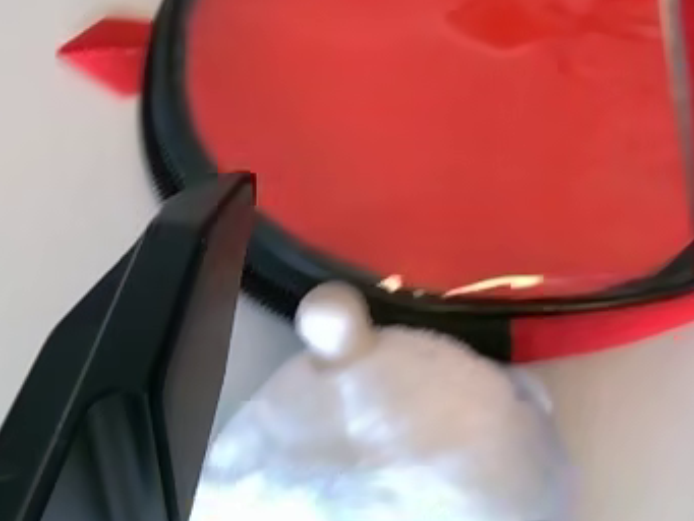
Query: What distance is there between pixel (25,322) and pixel (310,15)? (in mm)
Result: About 122mm apart.
Query: I'm trying to tell which is farther from the camera, pixel (74,399) or pixel (310,15).
Result: My answer is pixel (310,15).
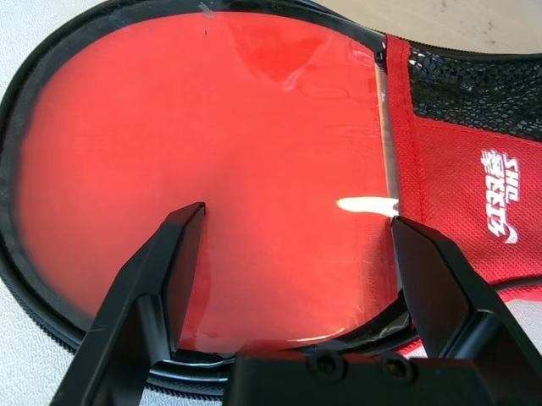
Query: What distance is there between pixel (54,21) and pixel (502,214)? (in mm)
Result: About 227mm apart.
Query: I'm trying to tell which is farther from the camera, pixel (340,294) or pixel (54,21).
Result: My answer is pixel (54,21).
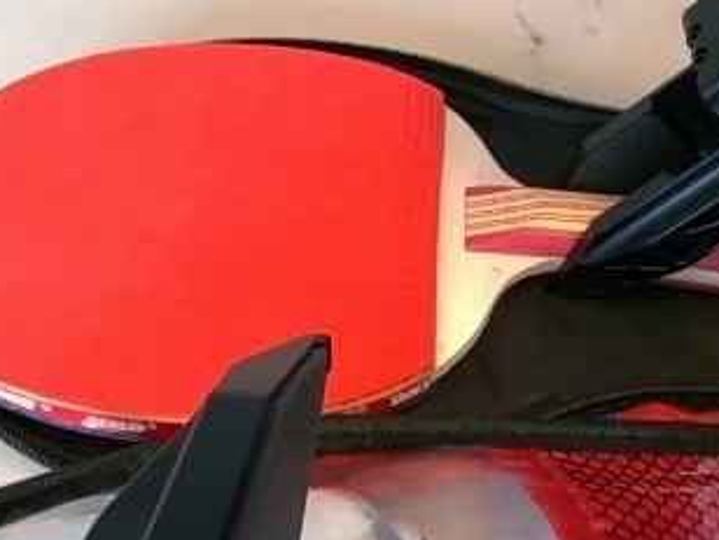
Query: What distance is there between pixel (253,253) and pixel (129,510)? (in mm)
Result: About 177mm apart.
Query: I'm trying to tell which is farther from the camera, pixel (47,148) or pixel (148,407).
Result: My answer is pixel (47,148).
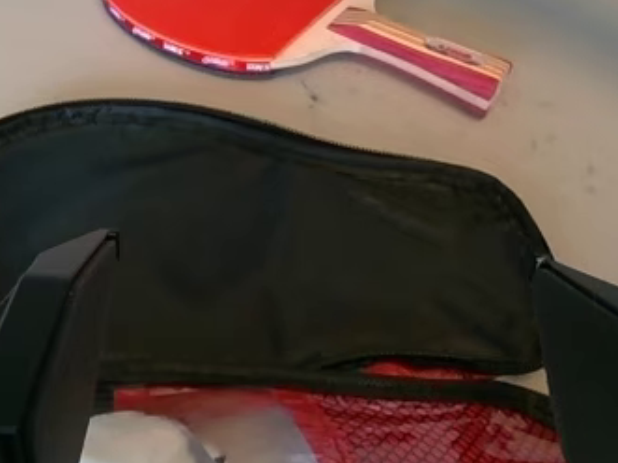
Query: What distance is there between pixel (161,387) and pixel (239,398)? (in mm)
Result: About 29mm apart.
Query: I'm trying to tell which is farther from the camera, pixel (30,359) or pixel (239,398).
Result: My answer is pixel (239,398).
